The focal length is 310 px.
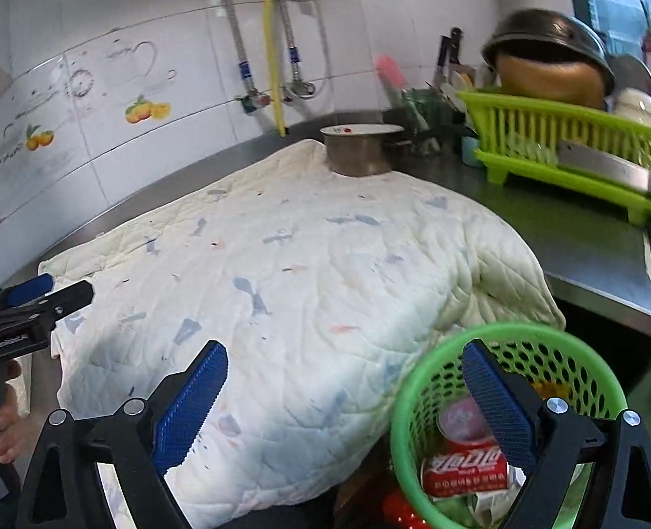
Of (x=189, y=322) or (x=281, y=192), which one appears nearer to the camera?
(x=189, y=322)

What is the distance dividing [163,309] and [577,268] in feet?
1.801

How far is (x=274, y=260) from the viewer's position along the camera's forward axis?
1.378 ft

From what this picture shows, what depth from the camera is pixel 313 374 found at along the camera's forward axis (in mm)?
257

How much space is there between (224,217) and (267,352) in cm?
37.9

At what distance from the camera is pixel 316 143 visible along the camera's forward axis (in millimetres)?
761

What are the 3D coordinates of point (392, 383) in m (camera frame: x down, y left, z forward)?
(0.128, -0.071, 0.307)

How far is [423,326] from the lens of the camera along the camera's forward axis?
32.0cm

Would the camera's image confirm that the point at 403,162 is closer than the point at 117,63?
No

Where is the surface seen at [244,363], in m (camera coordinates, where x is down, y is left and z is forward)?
(0.095, 0.079, 0.279)

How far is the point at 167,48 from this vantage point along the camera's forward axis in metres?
0.459

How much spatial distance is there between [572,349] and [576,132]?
0.332 meters

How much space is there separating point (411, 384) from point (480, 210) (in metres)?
0.277

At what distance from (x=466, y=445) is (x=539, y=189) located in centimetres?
45.8

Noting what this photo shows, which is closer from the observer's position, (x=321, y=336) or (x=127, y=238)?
(x=321, y=336)

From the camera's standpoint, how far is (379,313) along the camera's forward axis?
301 millimetres

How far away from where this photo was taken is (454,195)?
1.560ft

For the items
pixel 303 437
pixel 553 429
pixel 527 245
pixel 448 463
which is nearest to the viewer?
pixel 553 429

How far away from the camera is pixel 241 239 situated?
492 millimetres

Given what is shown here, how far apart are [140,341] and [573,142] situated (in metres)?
0.666

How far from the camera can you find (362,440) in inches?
11.80

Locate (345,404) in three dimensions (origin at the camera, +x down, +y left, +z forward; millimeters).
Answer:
(130, -17, 265)

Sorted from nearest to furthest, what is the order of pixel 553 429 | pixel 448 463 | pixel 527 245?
pixel 553 429, pixel 448 463, pixel 527 245
